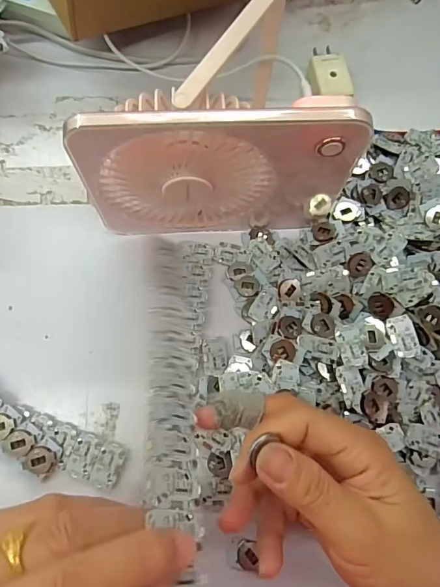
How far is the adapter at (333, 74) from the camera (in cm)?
39.2
